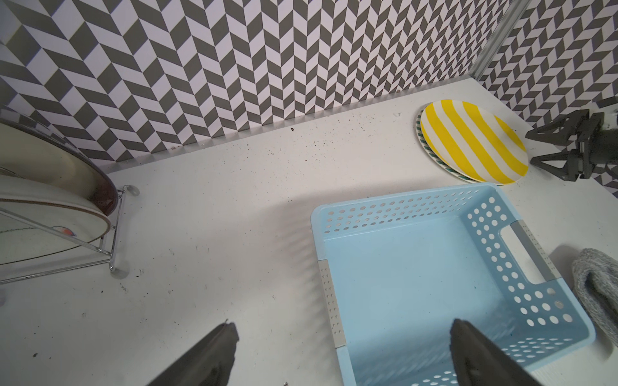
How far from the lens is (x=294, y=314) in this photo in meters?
0.285

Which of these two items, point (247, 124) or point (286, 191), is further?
point (247, 124)

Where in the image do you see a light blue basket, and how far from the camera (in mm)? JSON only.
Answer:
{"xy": [401, 207], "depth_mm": 323}

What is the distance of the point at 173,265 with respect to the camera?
0.981 ft

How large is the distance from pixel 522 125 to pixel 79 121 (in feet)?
3.112

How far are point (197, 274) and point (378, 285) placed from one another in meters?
0.256

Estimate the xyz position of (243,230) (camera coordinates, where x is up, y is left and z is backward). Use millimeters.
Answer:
(-41, 123, -336)

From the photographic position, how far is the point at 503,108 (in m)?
0.626

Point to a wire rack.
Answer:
(112, 240)

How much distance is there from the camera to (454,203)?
1.134ft

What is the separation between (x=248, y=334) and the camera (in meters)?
0.269

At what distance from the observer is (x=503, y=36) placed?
60.4 centimetres

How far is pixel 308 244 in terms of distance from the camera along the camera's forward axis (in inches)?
13.18

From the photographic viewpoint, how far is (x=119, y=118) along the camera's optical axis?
0.335 metres

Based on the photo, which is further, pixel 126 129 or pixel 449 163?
pixel 449 163

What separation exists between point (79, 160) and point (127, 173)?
0.575 feet

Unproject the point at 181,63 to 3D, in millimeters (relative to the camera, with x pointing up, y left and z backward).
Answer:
(194, 211, -322)

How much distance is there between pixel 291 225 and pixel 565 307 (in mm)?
361
